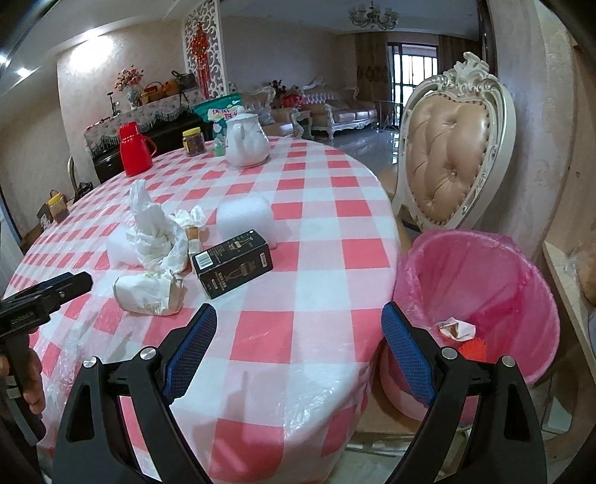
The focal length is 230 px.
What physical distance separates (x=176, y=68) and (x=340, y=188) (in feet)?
10.41

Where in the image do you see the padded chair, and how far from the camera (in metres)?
[447, 156], 0.454 metres

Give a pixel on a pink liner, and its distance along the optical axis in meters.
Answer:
(480,298), 0.297 meters

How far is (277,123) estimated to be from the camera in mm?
2933

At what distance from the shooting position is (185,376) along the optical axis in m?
0.07

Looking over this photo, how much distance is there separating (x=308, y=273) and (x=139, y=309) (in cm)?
20.9

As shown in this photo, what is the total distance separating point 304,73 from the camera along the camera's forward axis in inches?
143.39

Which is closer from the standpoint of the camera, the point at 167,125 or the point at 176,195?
the point at 176,195

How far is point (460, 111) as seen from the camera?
39.8cm

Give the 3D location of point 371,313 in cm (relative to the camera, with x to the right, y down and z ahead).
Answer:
(7.1, 6.7, 21.3)

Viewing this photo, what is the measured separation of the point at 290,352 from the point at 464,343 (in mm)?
319

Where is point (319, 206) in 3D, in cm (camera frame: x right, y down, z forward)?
(3.1, -6.7, 38.4)

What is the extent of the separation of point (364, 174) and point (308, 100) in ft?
13.33

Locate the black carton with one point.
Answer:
(232, 262)

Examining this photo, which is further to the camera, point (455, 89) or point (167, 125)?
point (167, 125)

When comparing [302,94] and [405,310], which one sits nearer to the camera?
[405,310]

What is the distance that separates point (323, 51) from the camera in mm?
3661

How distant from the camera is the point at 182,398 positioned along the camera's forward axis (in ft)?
0.49

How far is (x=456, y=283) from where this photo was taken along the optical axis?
319mm

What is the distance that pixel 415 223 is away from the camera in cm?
80.2
